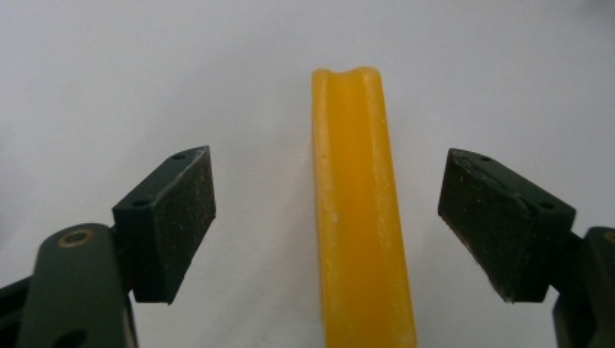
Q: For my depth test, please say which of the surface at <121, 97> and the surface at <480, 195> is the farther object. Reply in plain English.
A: Of the surface at <121, 97> and the surface at <480, 195>, the one with the larger depth is the surface at <121, 97>.
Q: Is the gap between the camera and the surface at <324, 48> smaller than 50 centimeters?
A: yes
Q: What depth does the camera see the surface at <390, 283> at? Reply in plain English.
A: The surface at <390, 283> is at a depth of 10.5 centimeters.
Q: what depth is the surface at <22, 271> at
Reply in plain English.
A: In this image, the depth of the surface at <22, 271> is roughly 17.5 centimeters.
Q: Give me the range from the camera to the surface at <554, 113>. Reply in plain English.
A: Looking through the camera, the surface at <554, 113> is about 19.6 centimeters away.
